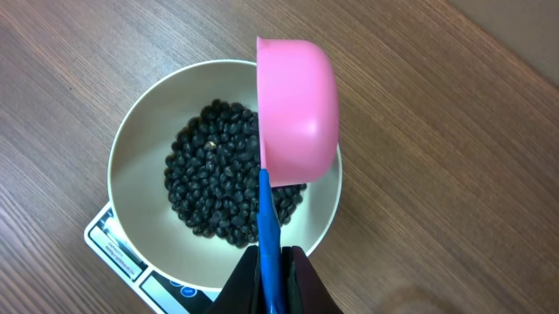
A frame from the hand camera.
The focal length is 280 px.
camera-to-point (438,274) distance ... 29.5 cm
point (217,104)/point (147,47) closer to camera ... point (217,104)
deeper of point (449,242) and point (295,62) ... point (449,242)
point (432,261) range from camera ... 29.6 cm
